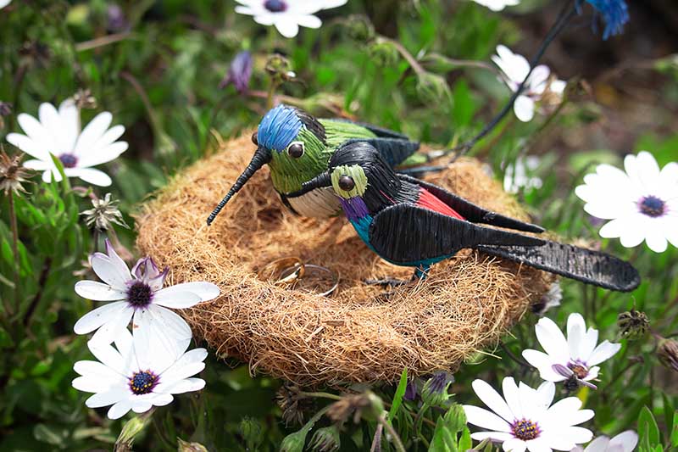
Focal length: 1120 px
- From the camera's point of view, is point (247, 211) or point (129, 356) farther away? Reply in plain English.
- Between point (129, 356) and point (247, 211), the object deeper in the scene is point (247, 211).
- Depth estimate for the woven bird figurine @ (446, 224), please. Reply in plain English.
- Measured from the camera, the woven bird figurine @ (446, 224) is 19.8 inches away.
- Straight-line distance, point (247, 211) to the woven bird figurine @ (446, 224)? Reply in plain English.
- The straight-line distance between point (247, 211) and the woven bird figurine @ (446, 224) is 4.9 inches.
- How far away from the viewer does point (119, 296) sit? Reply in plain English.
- The depth at point (119, 296) is 19.1 inches.
